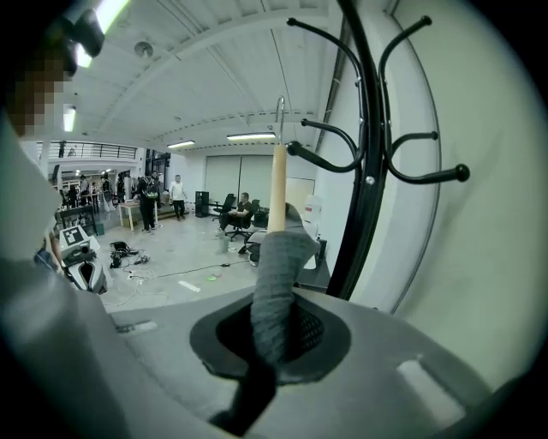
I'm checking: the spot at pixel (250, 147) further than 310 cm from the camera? Yep.
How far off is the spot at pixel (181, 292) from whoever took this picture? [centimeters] Around 129.2 cm.
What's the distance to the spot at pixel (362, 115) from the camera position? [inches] About 5.9 in.
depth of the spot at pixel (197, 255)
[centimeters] The depth is 218.9 cm.
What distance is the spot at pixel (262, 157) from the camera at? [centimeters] Estimated at 417.8 cm.
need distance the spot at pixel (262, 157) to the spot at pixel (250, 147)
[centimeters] Somewhere around 55.3 cm.
